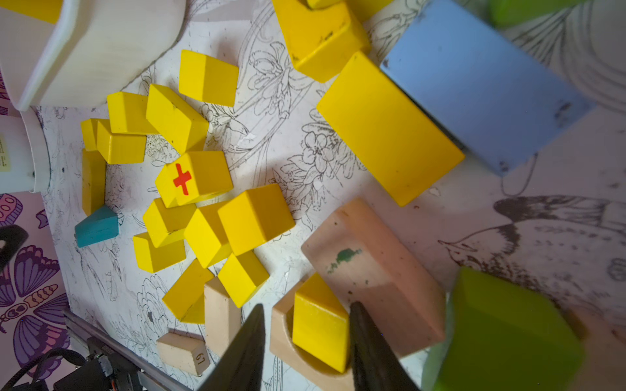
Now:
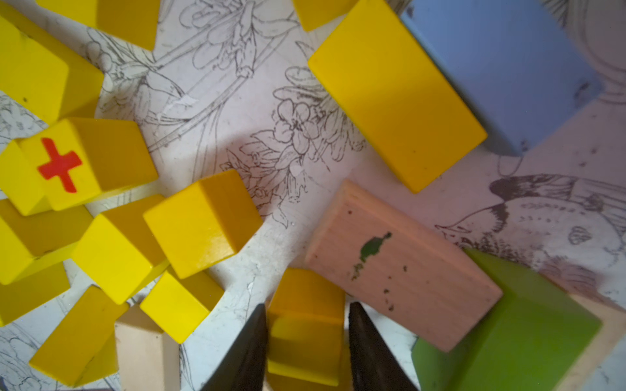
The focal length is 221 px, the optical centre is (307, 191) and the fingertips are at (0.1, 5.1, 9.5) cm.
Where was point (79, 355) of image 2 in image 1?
[185, 302]
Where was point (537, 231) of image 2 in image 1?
[561, 258]
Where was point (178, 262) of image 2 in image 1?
[234, 245]
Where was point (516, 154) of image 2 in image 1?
[498, 174]
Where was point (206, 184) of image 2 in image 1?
[250, 192]
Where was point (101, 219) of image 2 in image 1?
[197, 212]
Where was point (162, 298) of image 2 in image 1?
[229, 272]
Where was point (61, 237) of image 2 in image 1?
[181, 222]
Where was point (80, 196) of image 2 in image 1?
[189, 197]
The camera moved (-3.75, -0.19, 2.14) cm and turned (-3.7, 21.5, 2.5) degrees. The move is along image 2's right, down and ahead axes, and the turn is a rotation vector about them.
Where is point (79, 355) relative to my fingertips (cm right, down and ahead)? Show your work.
Same point in image 1: (185, 302)
Lens distortion: small
Without the rotation = (185, 302) rotated by (3.7, -21.5, -2.5) degrees = (56, 329)
Parallax in y = 329 - 355 = -26 px
Pixels from centre = 329 - 191 = 138 px
Depth = (focal length * move down - pixels from centre * move ahead) / parallax = (221 * (-0.19) - 138 * 2.14) / (-26) = (-41.99 - 295.32) / (-26) = -337.31 / (-26) = 13.0 cm
Right of the camera ≈ -13.5 cm
Down from the camera ≈ 9.0 cm
From the fingertips = (right, down, depth) - fingertips = (-13.5, 9.0, 13.0) - (0.1, 5.1, 9.5) = (-13.6, 3.9, 3.5) cm
Would the fingertips close on that exact spot? no
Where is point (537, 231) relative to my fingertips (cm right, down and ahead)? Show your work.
Same point in image 1: (561, 258)
Lens distortion: small
Without the rotation = (561, 258) rotated by (3.7, -21.5, -2.5) degrees = (422, 221)
Parallax in x = 422 - 537 = -115 px
Pixels from centre = 422 - 307 = 115 px
Depth = (focal length * move right - pixels from centre * move ahead) / parallax = (221 * (-3.75) - 115 * 2.14) / (-115) = (-828.75 - 246.1) / (-115) = -1074.85 / (-115) = 9.3 cm
Right of the camera ≈ 9.8 cm
Down from the camera ≈ 1.6 cm
From the fingertips = (right, down, depth) - fingertips = (9.8, 1.6, 9.3) - (0.1, 5.1, 9.5) = (9.7, -3.5, -0.2) cm
Would the fingertips close on that exact spot? no
